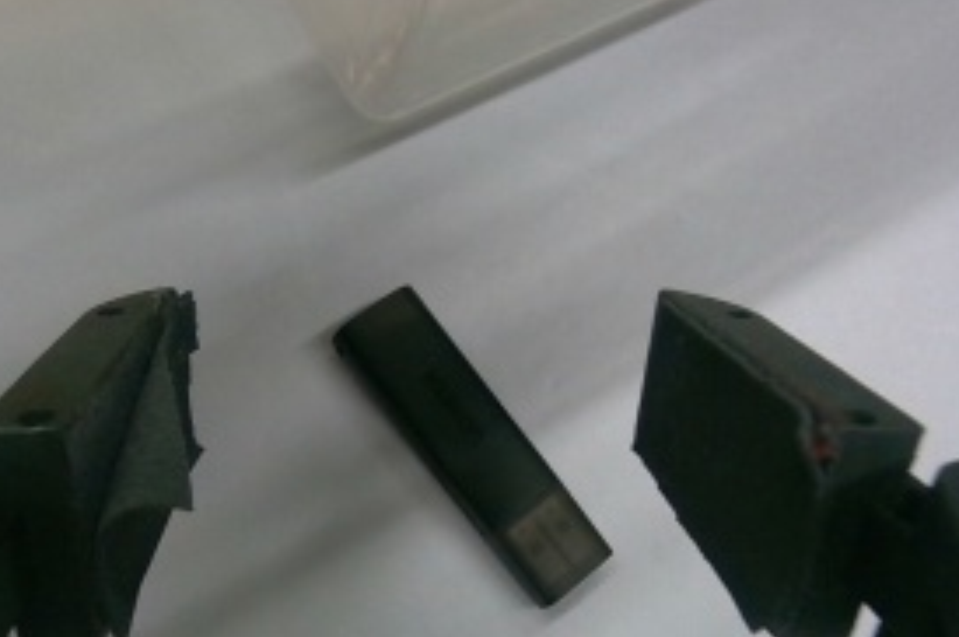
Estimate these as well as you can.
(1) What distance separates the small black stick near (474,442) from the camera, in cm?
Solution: 13.3 centimetres
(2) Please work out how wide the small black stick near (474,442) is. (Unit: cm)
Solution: 1.7 centimetres
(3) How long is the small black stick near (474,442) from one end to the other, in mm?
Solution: 60 millimetres
